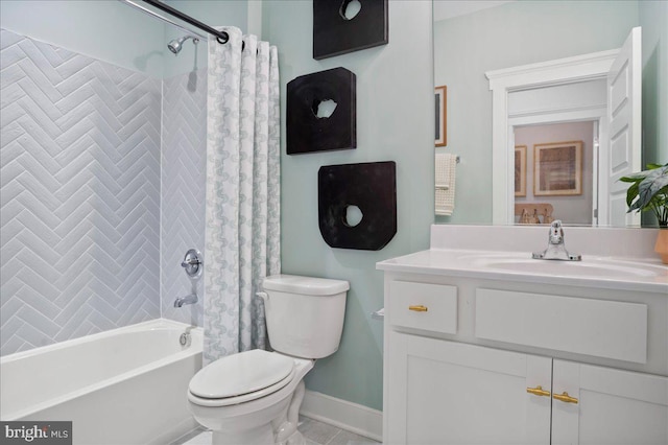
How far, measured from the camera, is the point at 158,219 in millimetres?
2471

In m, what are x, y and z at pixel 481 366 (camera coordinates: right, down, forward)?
(0.42, 0.41, 1.08)

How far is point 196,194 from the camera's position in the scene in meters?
2.32

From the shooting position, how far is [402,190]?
1749 millimetres

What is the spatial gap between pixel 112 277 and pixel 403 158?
5.88 ft

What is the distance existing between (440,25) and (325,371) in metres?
1.76

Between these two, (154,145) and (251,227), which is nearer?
(251,227)

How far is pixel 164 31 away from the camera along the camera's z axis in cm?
253

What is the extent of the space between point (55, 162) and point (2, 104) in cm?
33

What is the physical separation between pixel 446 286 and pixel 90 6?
2.44m

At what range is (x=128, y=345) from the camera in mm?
2199

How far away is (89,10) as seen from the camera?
2143 mm

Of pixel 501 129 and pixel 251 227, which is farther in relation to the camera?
pixel 251 227

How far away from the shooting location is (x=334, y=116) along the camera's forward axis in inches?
74.5

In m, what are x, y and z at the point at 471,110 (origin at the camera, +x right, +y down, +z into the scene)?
(0.60, -0.49, 1.65)

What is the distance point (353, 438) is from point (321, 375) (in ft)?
1.08

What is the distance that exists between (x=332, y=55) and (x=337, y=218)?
0.83m

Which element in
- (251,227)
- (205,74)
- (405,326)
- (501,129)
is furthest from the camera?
(205,74)

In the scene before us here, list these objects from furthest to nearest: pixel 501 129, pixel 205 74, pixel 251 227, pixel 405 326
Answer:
pixel 205 74 > pixel 251 227 > pixel 501 129 > pixel 405 326

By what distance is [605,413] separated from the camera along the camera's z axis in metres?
0.93

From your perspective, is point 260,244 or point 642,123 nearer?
point 642,123

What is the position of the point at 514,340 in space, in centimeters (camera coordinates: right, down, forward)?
(49, 32, 104)

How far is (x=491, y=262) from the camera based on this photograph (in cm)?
137
